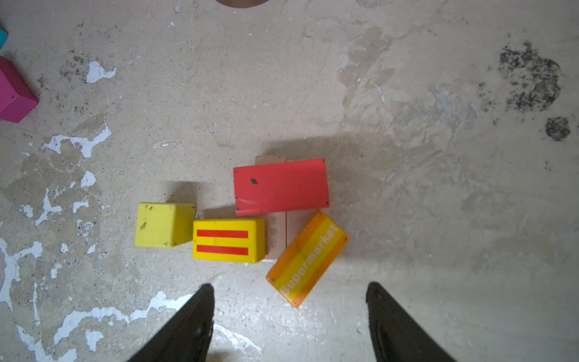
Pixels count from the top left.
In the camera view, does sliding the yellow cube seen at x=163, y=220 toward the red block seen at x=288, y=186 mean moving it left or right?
right

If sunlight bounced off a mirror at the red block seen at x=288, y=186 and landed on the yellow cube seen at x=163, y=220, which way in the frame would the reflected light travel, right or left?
left

